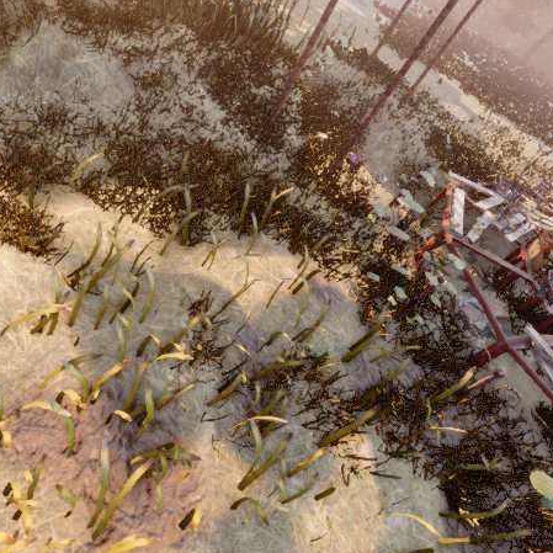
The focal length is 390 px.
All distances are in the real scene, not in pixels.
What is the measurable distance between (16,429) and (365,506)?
4.40m

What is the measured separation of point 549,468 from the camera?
24.6 ft

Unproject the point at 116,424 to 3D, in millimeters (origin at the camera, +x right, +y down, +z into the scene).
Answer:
(-1838, 1684, 4364)

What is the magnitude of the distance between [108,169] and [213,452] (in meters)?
5.35

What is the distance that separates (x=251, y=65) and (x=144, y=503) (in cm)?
1020

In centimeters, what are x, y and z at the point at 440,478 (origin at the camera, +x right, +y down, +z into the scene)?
(234, 292, 598)

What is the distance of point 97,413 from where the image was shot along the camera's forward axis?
434 cm

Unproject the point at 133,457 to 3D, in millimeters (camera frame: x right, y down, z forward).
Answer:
(-1612, 2026, 4307)

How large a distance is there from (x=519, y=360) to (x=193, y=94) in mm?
8665

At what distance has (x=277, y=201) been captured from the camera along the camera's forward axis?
8.71 m

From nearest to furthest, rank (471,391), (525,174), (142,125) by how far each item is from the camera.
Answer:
(471,391) → (142,125) → (525,174)

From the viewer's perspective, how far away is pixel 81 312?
16.1ft

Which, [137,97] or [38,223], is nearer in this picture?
[38,223]

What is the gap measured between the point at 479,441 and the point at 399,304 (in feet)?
9.22

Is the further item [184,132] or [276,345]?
[184,132]

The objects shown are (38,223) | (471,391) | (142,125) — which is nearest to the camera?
(38,223)

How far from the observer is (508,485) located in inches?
266

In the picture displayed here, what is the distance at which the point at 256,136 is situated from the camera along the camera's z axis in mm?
10241

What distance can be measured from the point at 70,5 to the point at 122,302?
6.98m

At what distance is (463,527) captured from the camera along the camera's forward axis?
634cm

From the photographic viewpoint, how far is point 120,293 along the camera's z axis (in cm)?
545

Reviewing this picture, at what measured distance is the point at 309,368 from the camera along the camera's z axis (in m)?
6.13

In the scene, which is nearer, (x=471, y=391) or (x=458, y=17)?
(x=471, y=391)
